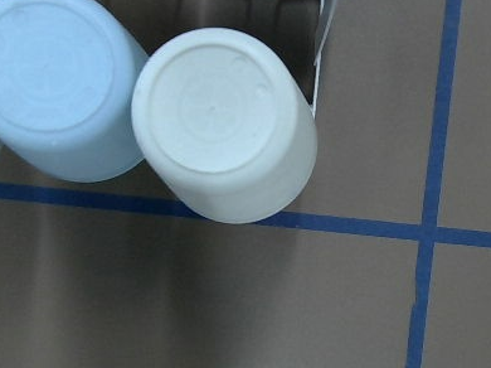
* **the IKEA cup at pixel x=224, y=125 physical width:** 5.7 centimeters.
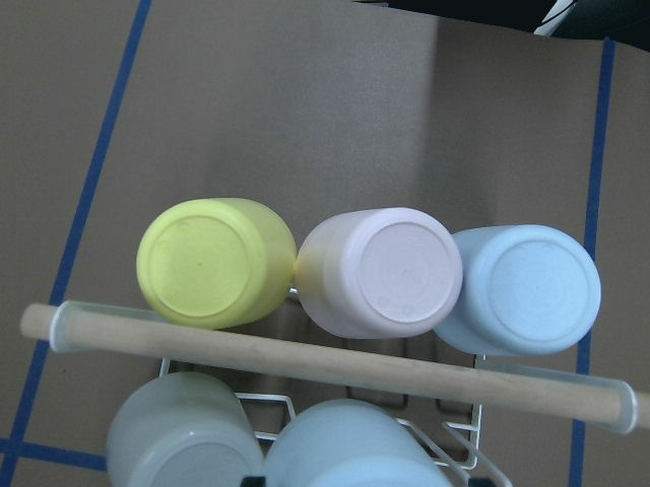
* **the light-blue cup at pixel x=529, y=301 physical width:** 6.0 centimeters.
